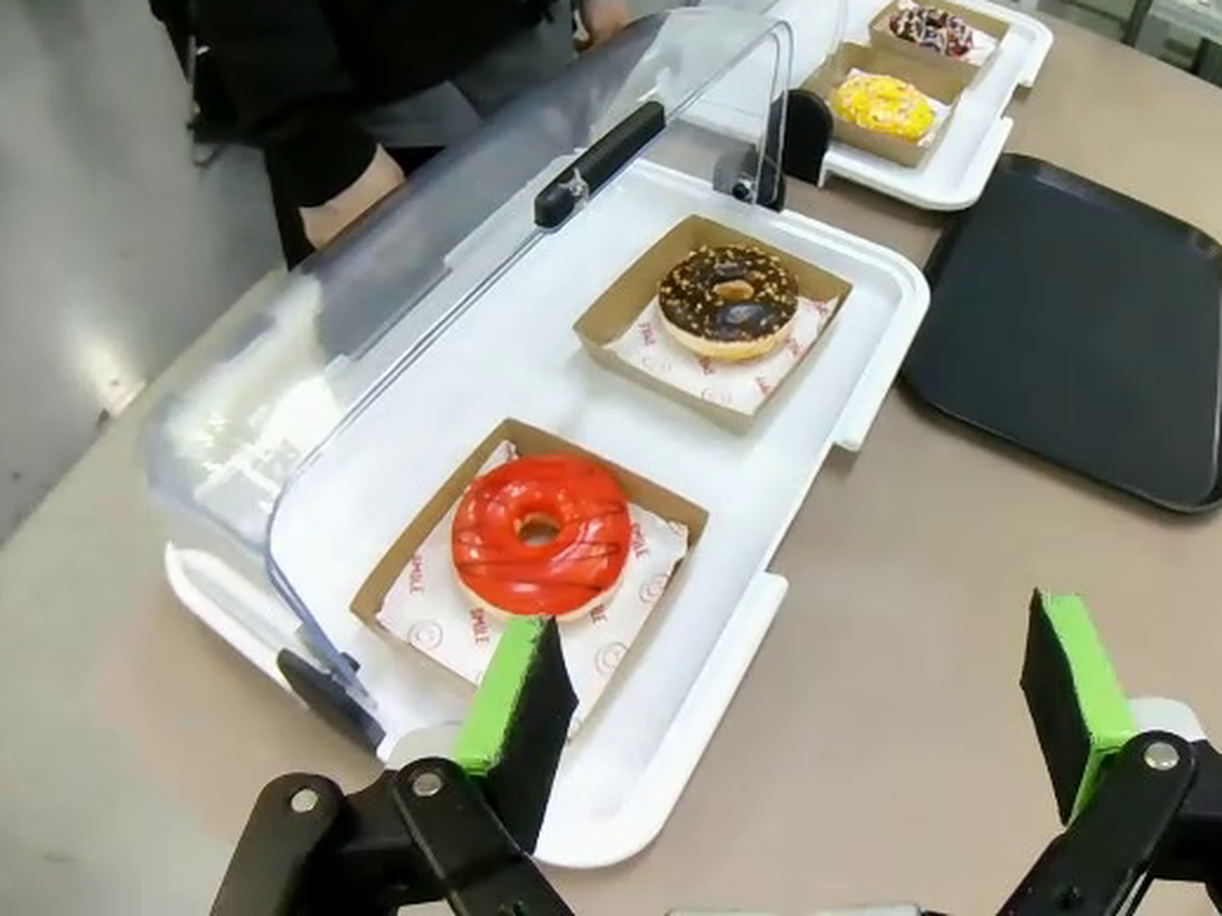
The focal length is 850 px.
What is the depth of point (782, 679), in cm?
41.5
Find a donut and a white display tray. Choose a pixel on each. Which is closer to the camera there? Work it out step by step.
Donut: at (559, 493), depth ~ 43.2 cm
White display tray: at (507, 361), depth ~ 53.3 cm
Depths: 43.2 < 53.3
Answer: donut
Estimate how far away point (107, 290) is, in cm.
162.7
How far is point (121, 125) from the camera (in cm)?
206.0
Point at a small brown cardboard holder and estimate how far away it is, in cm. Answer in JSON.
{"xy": [615, 309], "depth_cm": 54.7}
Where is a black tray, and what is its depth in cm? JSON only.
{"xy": [1081, 328], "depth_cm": 62.2}
